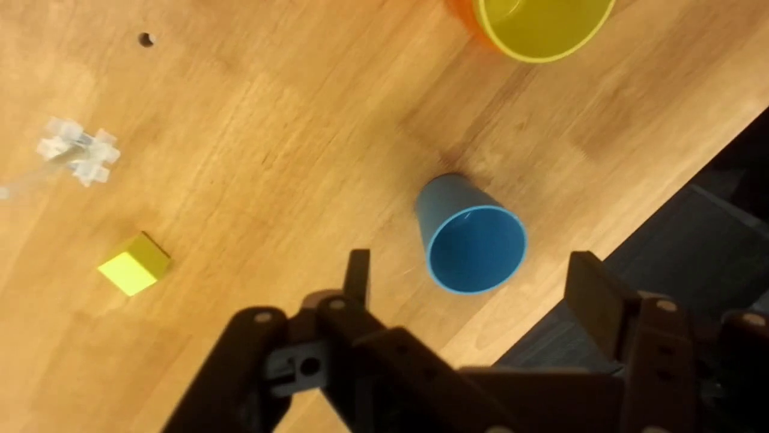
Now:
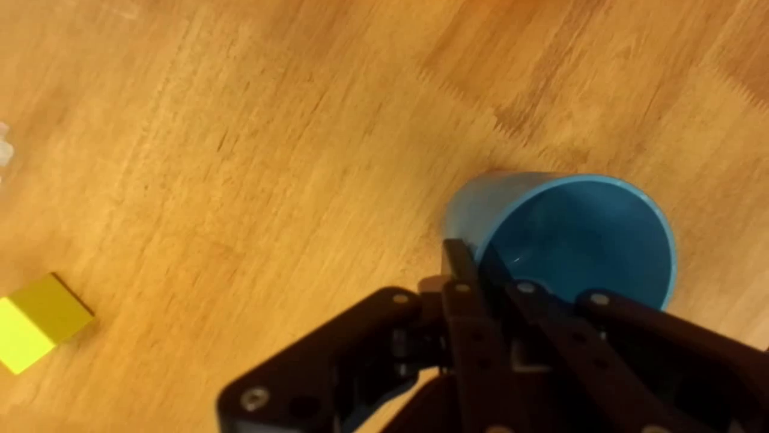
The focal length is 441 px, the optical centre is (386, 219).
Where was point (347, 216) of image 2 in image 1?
[342, 207]
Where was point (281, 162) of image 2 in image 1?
[303, 173]
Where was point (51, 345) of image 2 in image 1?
[154, 279]
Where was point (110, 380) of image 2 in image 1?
[177, 296]
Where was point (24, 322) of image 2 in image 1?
[137, 266]
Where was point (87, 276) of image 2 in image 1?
[166, 234]
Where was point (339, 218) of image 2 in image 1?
[337, 208]
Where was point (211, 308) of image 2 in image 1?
[248, 256]
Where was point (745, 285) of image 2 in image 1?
[566, 256]
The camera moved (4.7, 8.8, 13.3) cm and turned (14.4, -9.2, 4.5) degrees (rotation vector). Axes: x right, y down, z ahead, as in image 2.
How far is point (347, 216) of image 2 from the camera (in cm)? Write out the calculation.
Same point in image 1: (342, 207)
Lens distortion: small
Without the rotation = (342, 207) rotated by (-14.4, 9.2, -4.5) degrees = (417, 320)
Disparity in y = 320 - 216 = 104 px
Pixels from centre = 320 - 219 = 101 px
Depth = (focal length * move down - pixels from centre * move ahead) / disparity = (441 * 8.8 - 101 * 13.3) / 104 = (3880.8 - 1343.3) / 104 = 2537.5 / 104 = 24.4 cm
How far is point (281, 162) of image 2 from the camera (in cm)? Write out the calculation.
Same point in image 1: (303, 173)
Lens distortion: small
Without the rotation = (303, 173) rotated by (-14.4, 9.2, -4.5) degrees = (376, 288)
Disparity in y = 288 - 162 = 126 px
Pixels from centre = 288 - 219 = 69 px
Depth = (focal length * move down - pixels from centre * move ahead) / disparity = (441 * 8.8 - 69 * 13.3) / 126 = (3880.8 - 917.7) / 126 = 2963.1 / 126 = 23.5 cm
